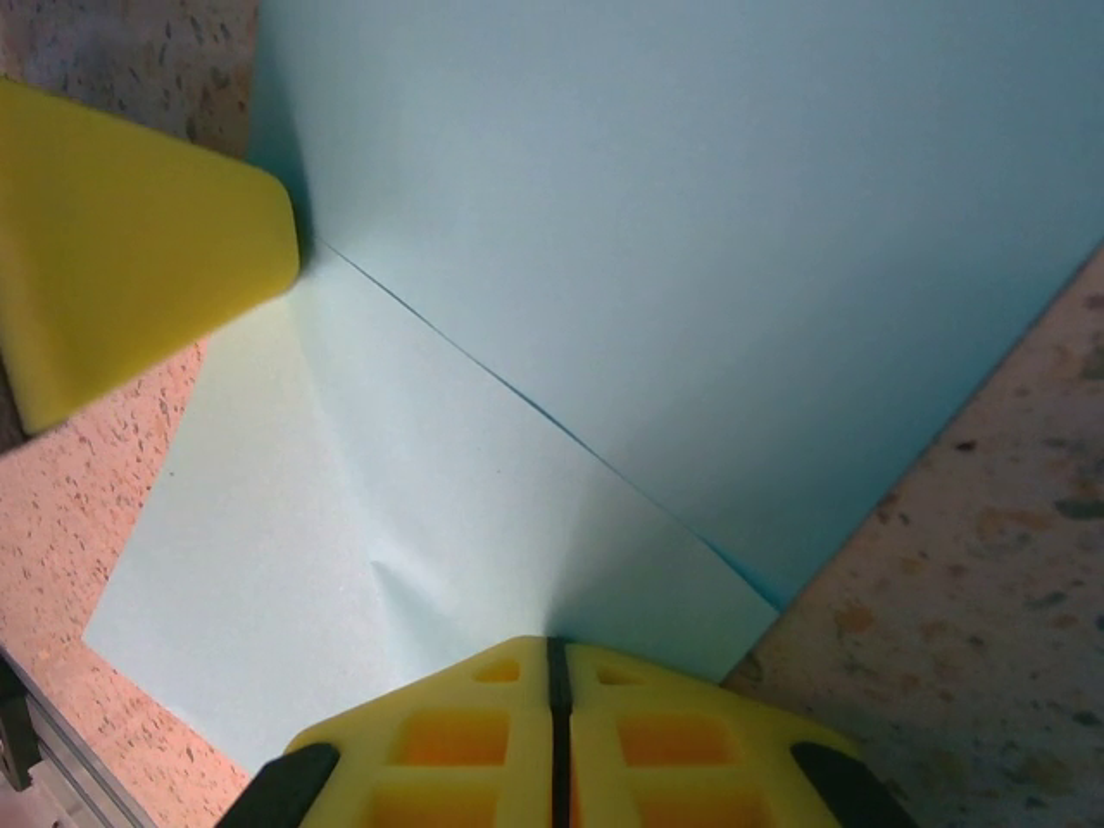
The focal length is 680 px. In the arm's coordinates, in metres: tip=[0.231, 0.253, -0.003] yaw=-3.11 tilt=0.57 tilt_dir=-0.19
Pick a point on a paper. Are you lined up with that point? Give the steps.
Paper: at (366, 516)
Going straight down, the gripper lands at: (564, 671)
Gap right in the image: about -0.038 m
Gap up in the image: about 0.014 m
Image right, in the arm's axes = (cos(yaw), sin(yaw)) = (cos(-3.11), sin(-3.11)) = (-1.000, -0.032)
Image up, in the arm's axes = (-sin(yaw), cos(yaw)) = (0.032, -1.000)
Move = gap right * image right + gap up * image up = -0.038 * (-1.000, -0.032) + 0.014 * (0.032, -1.000) = (0.038, -0.013) m
Goal = tip + move = (0.231, 0.253) + (0.038, -0.013) = (0.269, 0.240) m
Length of the move = sqrt(0.038^2 + (-0.013)^2) = 0.040 m
Lined up (within 0.02 m)? 0.040 >= 0.02, so no
